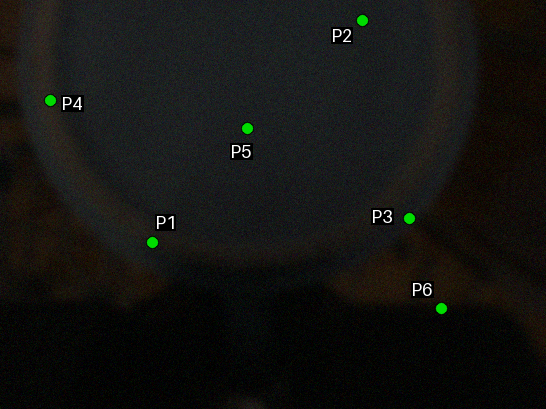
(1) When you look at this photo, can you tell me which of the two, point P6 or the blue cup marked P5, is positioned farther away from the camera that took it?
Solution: The blue cup marked P5 lies farther out.
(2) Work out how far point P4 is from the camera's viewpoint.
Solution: Close to 0.068 metres.
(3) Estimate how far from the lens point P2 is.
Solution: 0.069 metres from the camera.
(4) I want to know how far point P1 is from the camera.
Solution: It's 0.069 metres away.
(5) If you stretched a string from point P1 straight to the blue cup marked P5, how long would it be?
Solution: 0.031 metres or so.
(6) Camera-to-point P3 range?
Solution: Approximately 0.071 metres.
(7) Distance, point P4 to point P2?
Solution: roughly 0.067 metres
